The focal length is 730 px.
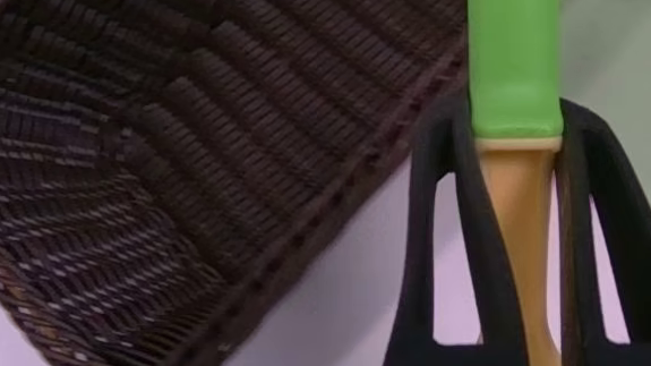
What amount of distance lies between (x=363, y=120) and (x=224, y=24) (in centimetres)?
10.5

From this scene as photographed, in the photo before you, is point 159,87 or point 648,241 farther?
point 159,87

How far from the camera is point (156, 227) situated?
40.4 centimetres

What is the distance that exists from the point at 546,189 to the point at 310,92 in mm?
283

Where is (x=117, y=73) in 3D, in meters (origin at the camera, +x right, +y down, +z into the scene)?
(-0.107, -0.059, 0.409)

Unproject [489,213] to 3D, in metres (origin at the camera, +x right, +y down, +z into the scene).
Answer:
(0.022, 0.004, 0.095)

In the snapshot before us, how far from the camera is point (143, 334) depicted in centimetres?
33.6

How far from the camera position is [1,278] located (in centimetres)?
33.5

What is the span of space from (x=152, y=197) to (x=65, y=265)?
0.253ft

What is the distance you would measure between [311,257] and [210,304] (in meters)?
0.097

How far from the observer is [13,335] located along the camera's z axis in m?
0.478

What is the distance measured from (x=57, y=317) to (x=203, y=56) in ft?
0.530

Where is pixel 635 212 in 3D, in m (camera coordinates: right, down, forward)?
(0.040, 0.004, 0.090)

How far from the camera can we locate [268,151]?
39.3cm

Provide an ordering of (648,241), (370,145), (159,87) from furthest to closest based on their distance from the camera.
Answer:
1. (159,87)
2. (370,145)
3. (648,241)

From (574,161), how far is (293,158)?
29.0cm

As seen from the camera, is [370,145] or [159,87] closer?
[370,145]

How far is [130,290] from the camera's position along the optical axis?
358 millimetres

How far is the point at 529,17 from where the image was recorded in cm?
10.4

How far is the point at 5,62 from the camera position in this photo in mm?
372

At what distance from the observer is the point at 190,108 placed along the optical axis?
0.418 metres

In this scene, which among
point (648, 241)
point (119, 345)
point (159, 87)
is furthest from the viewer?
point (159, 87)

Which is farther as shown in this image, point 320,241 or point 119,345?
point 119,345
